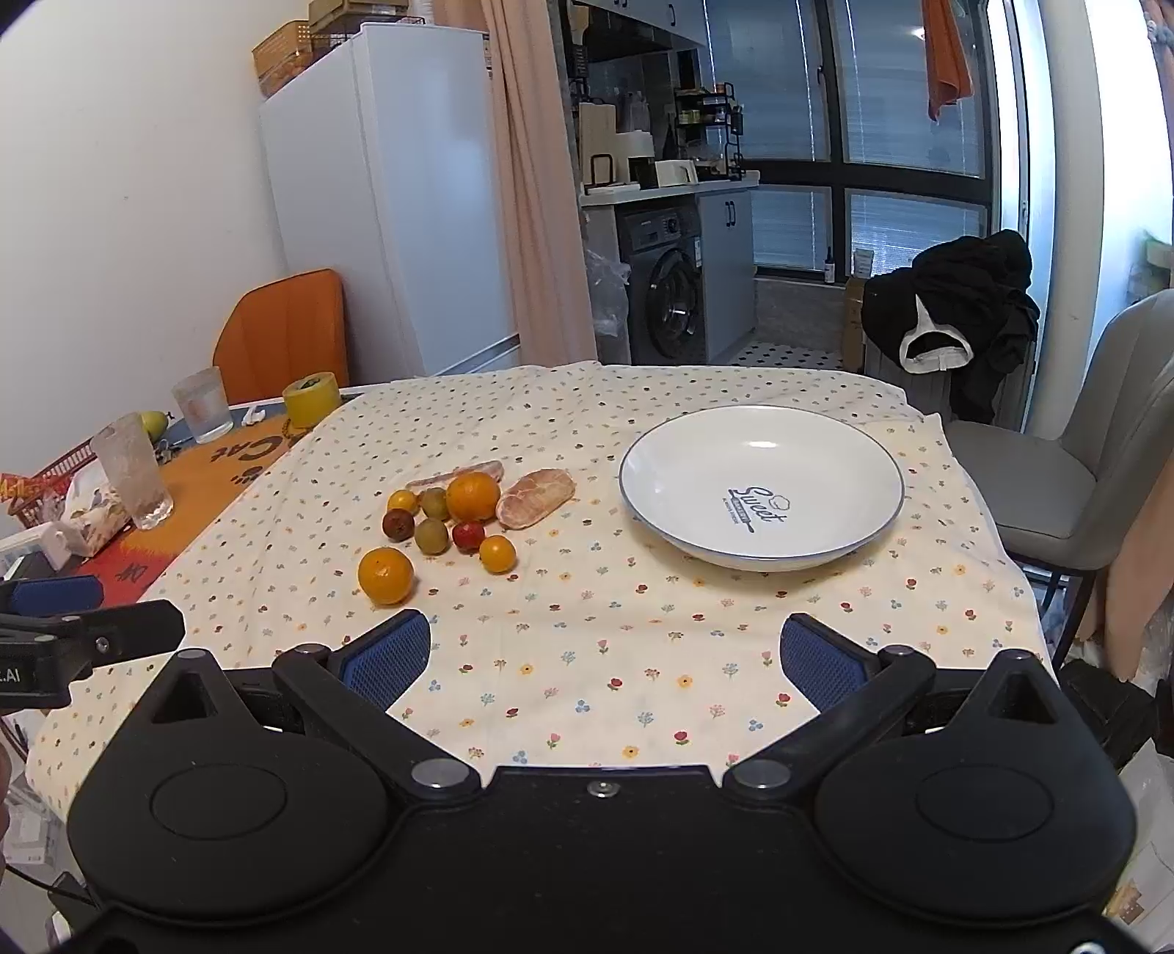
Tapping the white plate at pixel (764, 488) on its right edge sends it which way, toward the centre or away from the centre of the image? -> toward the centre
Splitting the photo down the middle, which half would be safe to throw away if the white plate at pixel (764, 488) is needed, left or right? -> left
